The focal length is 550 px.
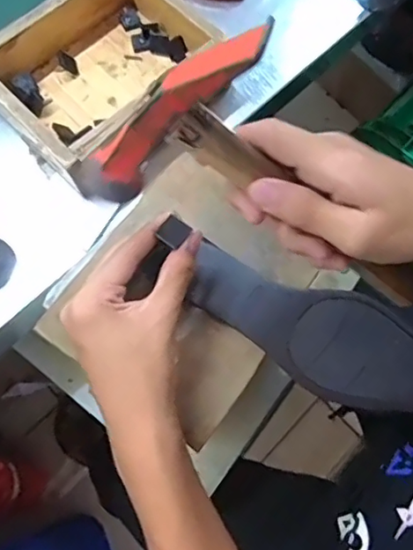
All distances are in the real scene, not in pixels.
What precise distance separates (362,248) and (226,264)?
0.146m

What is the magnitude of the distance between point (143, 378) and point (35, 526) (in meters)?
0.743

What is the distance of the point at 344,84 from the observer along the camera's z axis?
1.290 m

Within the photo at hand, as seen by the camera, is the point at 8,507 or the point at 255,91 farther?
the point at 8,507

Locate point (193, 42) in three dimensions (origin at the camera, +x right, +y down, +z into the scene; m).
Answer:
(-0.012, -0.214, 0.487)

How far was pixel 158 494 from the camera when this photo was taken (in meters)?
0.344

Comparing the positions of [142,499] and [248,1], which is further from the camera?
[248,1]

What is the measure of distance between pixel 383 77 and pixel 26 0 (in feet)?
2.658

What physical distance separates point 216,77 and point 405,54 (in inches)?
39.99

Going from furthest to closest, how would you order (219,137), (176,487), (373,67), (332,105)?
(332,105)
(373,67)
(176,487)
(219,137)

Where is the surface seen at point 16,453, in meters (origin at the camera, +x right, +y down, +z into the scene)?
(-0.319, 0.298, 1.015)

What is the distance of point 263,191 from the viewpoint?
28.6cm

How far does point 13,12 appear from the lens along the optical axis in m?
0.612

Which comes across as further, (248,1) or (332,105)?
(332,105)

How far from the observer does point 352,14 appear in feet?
1.780

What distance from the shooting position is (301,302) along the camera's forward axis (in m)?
0.412

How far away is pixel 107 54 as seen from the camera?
0.514 m

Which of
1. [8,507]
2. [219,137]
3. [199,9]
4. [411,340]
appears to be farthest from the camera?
[8,507]

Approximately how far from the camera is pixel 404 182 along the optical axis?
0.279 metres

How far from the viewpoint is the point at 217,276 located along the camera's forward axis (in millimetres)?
413

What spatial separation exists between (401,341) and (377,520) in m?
0.136

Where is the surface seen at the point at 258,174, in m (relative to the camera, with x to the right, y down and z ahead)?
(0.028, -0.053, 0.286)
